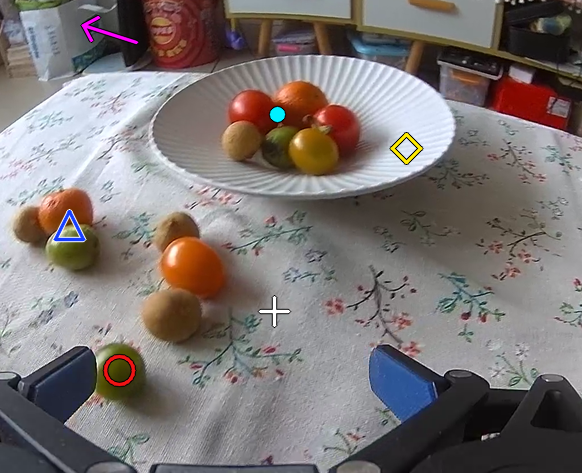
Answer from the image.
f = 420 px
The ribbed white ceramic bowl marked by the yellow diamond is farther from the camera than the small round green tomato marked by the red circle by 0.101 m.
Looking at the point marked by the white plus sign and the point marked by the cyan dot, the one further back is the point marked by the cyan dot.
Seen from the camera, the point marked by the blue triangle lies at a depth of 0.231 m.
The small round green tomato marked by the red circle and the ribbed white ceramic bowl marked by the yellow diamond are 0.213 m apart.
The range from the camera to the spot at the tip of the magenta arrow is 1.328 m.
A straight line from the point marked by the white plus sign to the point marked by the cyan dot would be 0.150 m long.
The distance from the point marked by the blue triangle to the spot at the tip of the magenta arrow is 1.503 m.
